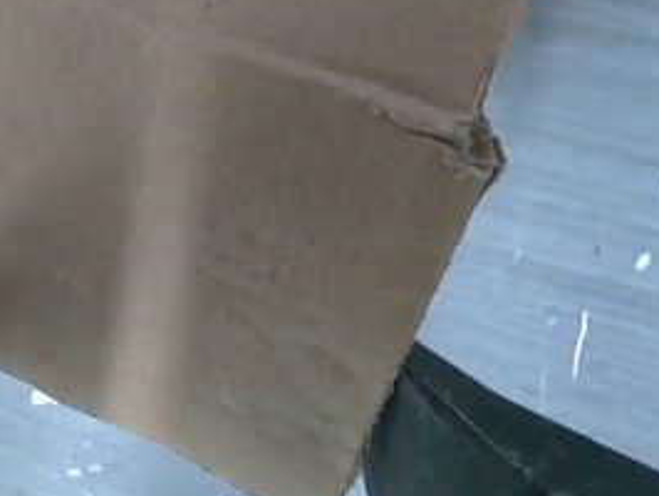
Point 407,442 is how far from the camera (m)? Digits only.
0.121

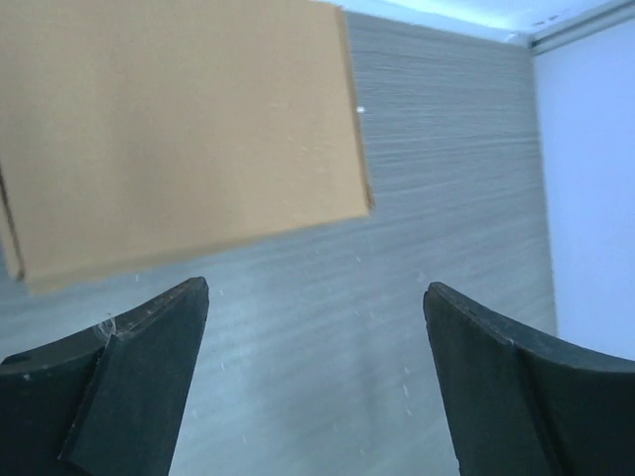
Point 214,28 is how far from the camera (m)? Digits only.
0.266

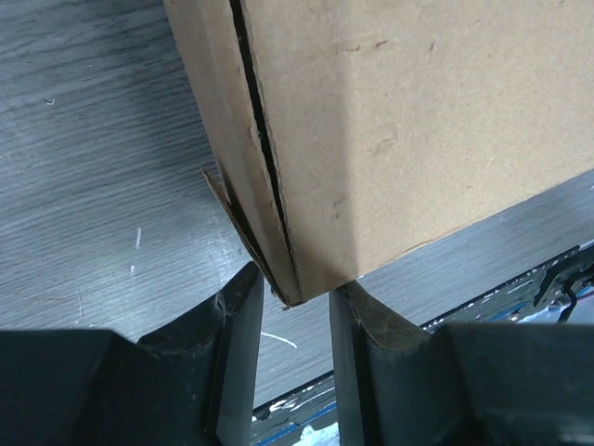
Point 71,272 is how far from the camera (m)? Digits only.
0.141

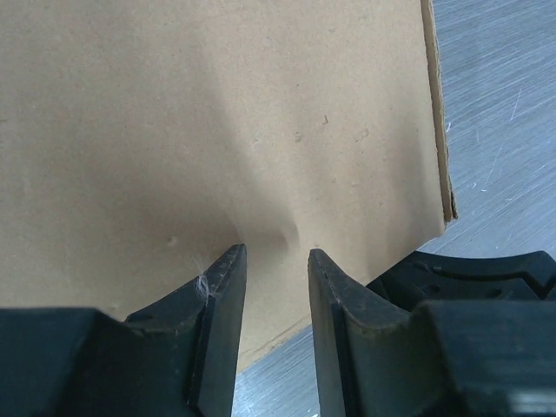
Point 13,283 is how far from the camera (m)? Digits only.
0.111

